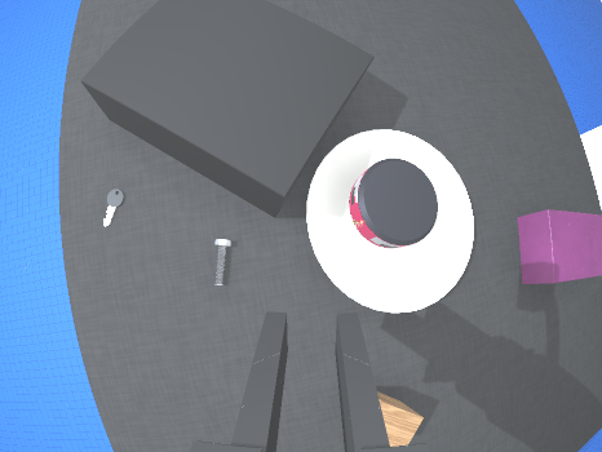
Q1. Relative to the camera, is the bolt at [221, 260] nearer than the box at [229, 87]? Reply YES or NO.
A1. NO

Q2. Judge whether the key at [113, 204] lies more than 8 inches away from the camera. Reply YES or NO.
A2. YES

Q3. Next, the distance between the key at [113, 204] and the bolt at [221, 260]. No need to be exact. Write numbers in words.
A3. five inches

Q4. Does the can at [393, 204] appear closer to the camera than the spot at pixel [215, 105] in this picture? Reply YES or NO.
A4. NO

